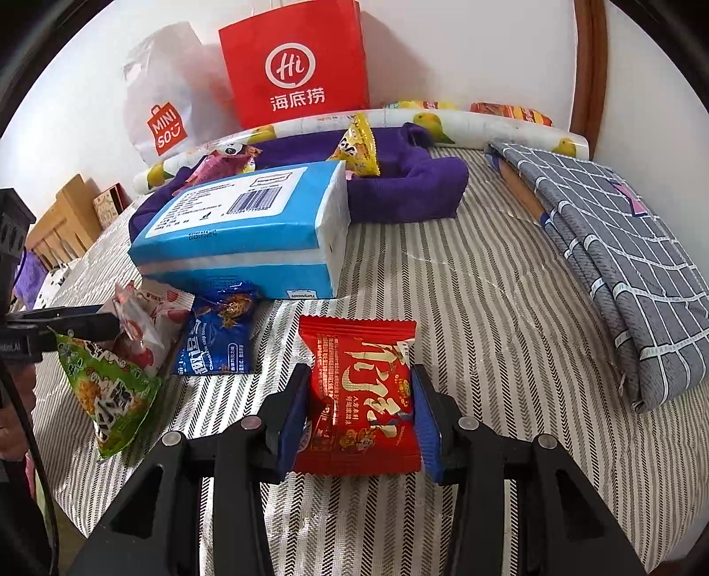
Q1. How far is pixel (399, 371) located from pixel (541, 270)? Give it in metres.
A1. Around 0.143 metres.

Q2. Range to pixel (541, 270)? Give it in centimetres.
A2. That's 16.8 centimetres.

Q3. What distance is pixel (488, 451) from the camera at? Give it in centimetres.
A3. Approximately 6.1 centimetres.

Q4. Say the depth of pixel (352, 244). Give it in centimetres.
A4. It's roughly 20.2 centimetres from the lens.

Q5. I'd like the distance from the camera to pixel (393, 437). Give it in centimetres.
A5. About 9.3 centimetres.

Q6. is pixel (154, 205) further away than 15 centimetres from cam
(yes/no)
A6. Yes.

